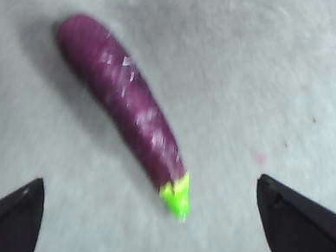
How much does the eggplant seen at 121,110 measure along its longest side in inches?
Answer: ~6.3 inches
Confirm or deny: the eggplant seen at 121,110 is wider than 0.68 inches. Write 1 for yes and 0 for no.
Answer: 1
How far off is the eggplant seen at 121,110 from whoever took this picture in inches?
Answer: ~11.1 inches
